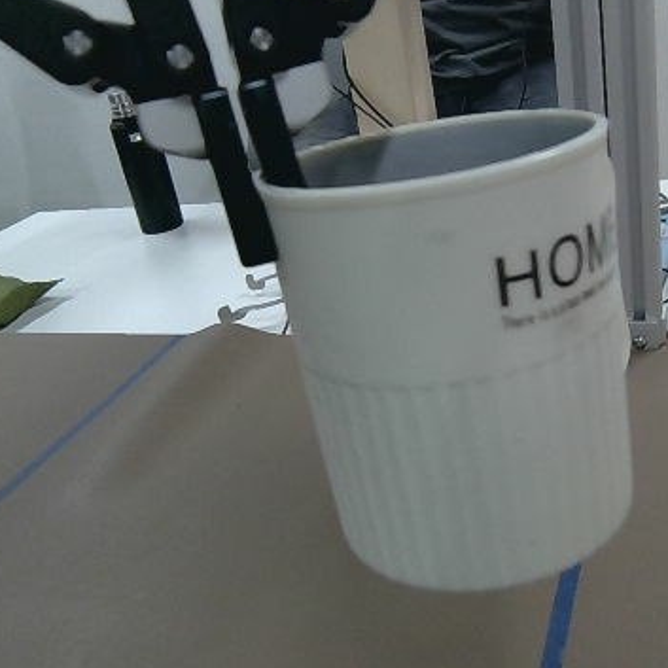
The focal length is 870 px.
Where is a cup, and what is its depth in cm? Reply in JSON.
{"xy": [472, 375], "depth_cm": 25.4}
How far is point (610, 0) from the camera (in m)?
0.54
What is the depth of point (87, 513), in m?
0.57
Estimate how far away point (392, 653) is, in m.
0.43
